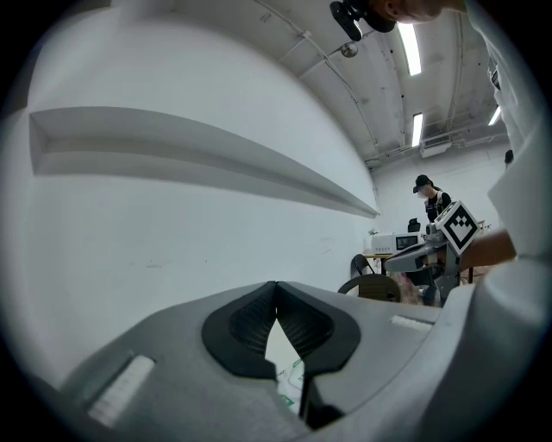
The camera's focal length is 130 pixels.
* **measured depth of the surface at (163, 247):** 0.343 m.
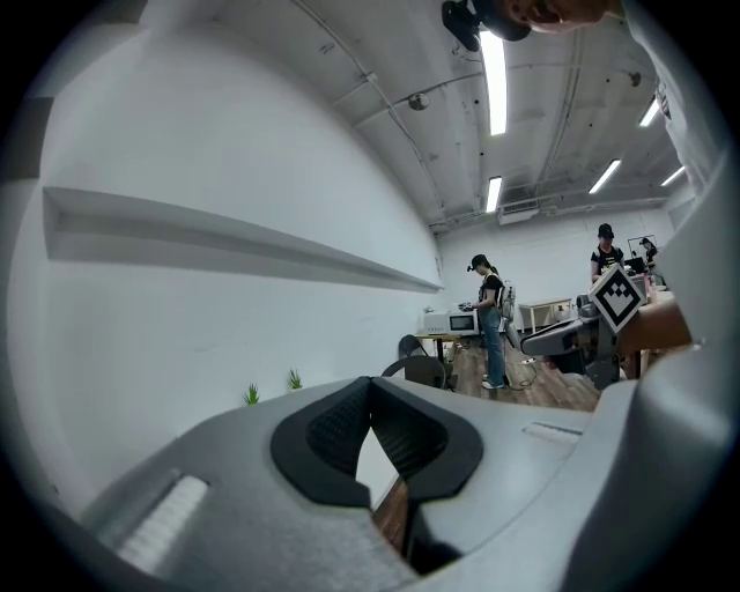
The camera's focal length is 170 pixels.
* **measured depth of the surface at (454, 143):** 1.954 m.
